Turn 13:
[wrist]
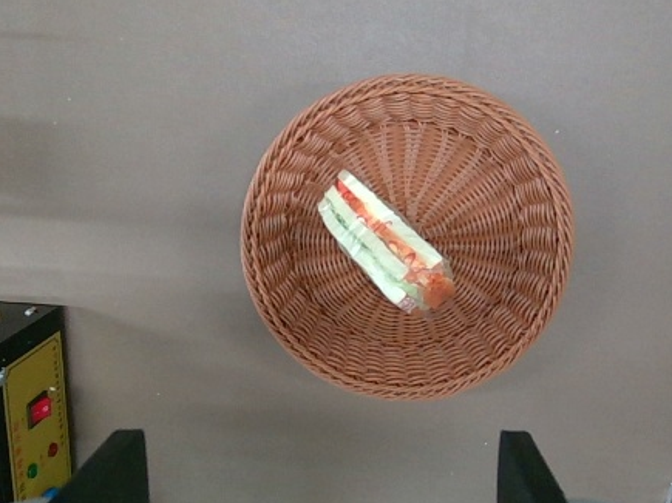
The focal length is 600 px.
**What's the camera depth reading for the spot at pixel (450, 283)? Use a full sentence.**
The image puts the spot at pixel (450, 283) at a depth of 47.7cm.

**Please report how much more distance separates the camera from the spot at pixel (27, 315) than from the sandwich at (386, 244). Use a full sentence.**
The offset in depth of the spot at pixel (27, 315) relative to the sandwich at (386, 244) is 10.4cm.

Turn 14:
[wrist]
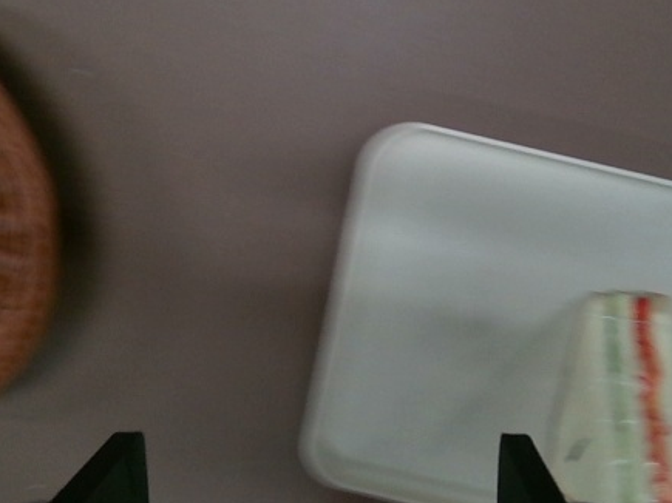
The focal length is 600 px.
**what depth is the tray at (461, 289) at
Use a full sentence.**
The z-distance from the camera to the tray at (461, 289) is 38.8cm.

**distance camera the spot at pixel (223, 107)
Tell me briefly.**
The spot at pixel (223, 107) is at a depth of 37.8cm.

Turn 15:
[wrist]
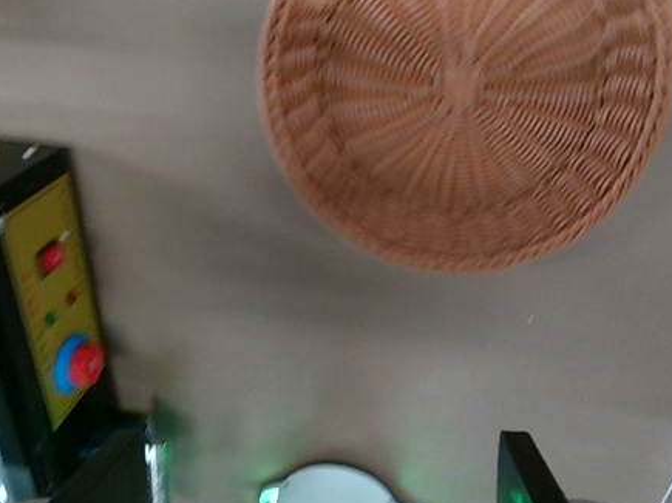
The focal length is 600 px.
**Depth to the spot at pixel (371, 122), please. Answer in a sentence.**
The distance between the camera and the spot at pixel (371, 122) comes out to 48.9cm.

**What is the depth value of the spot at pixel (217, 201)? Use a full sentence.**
The image puts the spot at pixel (217, 201) at a depth of 56.1cm.

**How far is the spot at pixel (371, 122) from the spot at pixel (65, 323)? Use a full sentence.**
A string stretched from the spot at pixel (371, 122) to the spot at pixel (65, 323) would measure 34.1cm.

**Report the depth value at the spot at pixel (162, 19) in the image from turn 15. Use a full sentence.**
Judging by eye, the spot at pixel (162, 19) in the image from turn 15 is 48.8cm from the camera.

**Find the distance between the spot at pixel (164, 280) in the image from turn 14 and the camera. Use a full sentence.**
The distance between the lens and the spot at pixel (164, 280) in the image from turn 14 is 41.6cm.

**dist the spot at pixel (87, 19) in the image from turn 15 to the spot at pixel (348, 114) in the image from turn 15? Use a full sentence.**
The direct distance between the spot at pixel (87, 19) in the image from turn 15 and the spot at pixel (348, 114) in the image from turn 15 works out to 22.7cm.

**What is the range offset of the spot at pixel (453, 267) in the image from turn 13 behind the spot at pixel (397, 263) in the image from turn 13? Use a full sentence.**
Compared with the spot at pixel (397, 263) in the image from turn 13, the spot at pixel (453, 267) in the image from turn 13 is farther from the lens by 10.0cm.

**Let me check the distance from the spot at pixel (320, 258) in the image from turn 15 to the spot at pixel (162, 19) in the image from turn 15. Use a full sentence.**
The spot at pixel (162, 19) in the image from turn 15 lies at a distance from the spot at pixel (320, 258) in the image from turn 15 of about 24.5cm.

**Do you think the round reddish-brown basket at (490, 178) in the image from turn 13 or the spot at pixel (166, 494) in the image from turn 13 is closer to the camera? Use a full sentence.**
Of the round reddish-brown basket at (490, 178) in the image from turn 13 and the spot at pixel (166, 494) in the image from turn 13, the shallower in depth is the round reddish-brown basket at (490, 178) in the image from turn 13.

